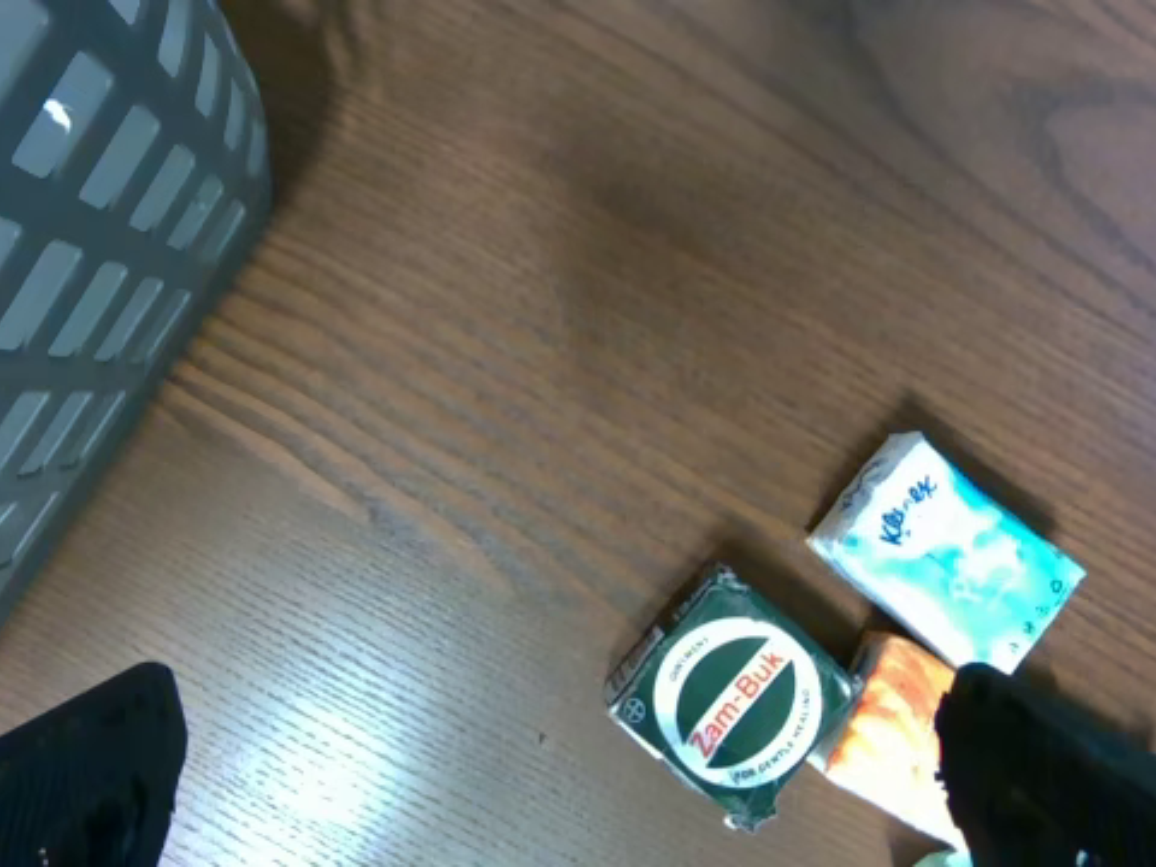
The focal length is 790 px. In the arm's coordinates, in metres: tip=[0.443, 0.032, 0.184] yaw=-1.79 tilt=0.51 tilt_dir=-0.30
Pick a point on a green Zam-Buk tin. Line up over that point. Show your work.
Green Zam-Buk tin: pixel (728, 694)
Going straight down, the gripper lands at: (528, 554)
Error right in the picture ≈ 0.067 m
Error up in the picture ≈ -0.043 m
Picture right, in the arm's axes = (cos(yaw), sin(yaw)) = (cos(-1.79), sin(-1.79)) = (-0.217, -0.976)
Picture up, in the arm's axes = (-sin(yaw), cos(yaw)) = (0.976, -0.217)
Move = error right × picture right + error up × picture up = 0.067 × (-0.217, -0.976) + (-0.043) × (0.976, -0.217) = (-0.057, -0.056) m
New position = tip + move = (0.443, 0.032) + (-0.057, -0.056) = (0.386, -0.024) m
Length of the move = √((-0.057)² + (-0.056)²) = 0.080 m
Lined up before the move (within 0.02 m)? 0.080 ≥ 0.02, so no
